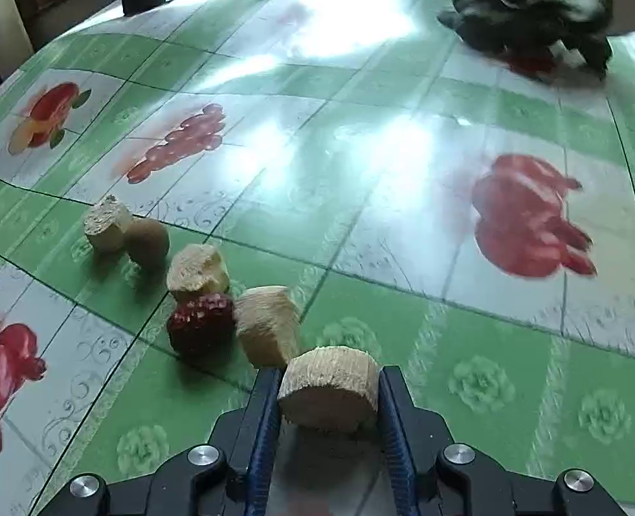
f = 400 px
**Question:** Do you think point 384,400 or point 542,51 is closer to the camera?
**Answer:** point 384,400

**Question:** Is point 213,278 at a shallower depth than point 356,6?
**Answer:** Yes

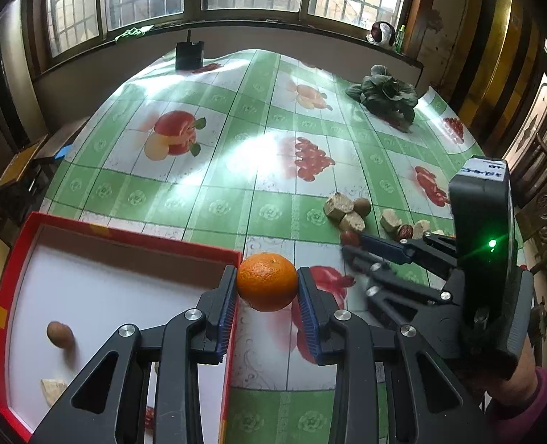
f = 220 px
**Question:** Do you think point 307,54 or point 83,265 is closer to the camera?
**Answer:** point 83,265

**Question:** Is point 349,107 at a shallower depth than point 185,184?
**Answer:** No

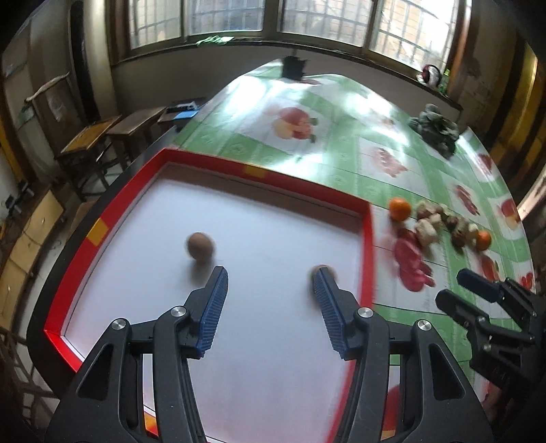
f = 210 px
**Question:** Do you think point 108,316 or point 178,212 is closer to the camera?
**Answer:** point 108,316

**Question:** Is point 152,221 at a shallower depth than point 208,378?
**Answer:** No

